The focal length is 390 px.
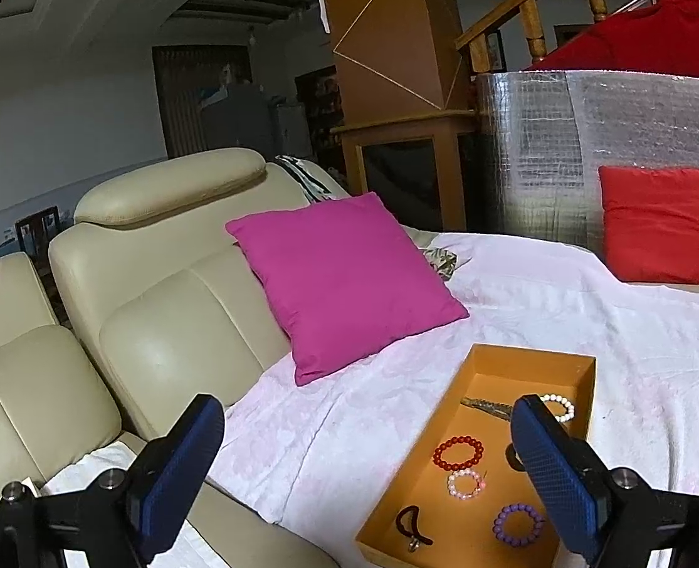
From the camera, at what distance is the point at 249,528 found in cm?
42.1

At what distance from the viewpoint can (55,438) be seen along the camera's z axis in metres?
0.516

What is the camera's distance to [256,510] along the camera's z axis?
469 millimetres

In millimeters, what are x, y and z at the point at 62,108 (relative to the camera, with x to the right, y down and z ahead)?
(-2906, -1780, 2771)

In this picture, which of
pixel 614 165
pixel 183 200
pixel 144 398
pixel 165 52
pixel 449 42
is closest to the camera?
pixel 144 398

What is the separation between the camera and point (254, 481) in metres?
0.513

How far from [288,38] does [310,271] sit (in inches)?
191.28

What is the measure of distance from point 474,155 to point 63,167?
3.777 meters

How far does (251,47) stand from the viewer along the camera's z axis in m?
4.482

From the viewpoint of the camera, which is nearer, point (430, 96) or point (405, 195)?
point (430, 96)

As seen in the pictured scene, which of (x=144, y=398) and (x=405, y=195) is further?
(x=405, y=195)

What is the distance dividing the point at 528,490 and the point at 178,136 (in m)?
4.616

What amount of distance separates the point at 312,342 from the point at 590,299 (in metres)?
0.596

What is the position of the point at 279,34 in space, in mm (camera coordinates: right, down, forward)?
(-957, -3328, 4313)

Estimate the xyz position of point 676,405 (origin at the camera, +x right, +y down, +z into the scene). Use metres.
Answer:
(0.481, 0.177, 0.393)

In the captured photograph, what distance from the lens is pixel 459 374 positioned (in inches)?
20.95

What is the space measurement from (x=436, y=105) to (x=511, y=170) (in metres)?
0.359

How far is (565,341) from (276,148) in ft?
14.571

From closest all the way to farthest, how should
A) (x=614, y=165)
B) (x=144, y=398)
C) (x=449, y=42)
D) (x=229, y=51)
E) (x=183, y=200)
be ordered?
(x=144, y=398) → (x=183, y=200) → (x=614, y=165) → (x=449, y=42) → (x=229, y=51)

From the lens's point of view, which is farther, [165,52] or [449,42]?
[165,52]

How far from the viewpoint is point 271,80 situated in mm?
4592

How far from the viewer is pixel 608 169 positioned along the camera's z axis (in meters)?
0.989

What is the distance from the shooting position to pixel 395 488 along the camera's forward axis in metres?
0.389
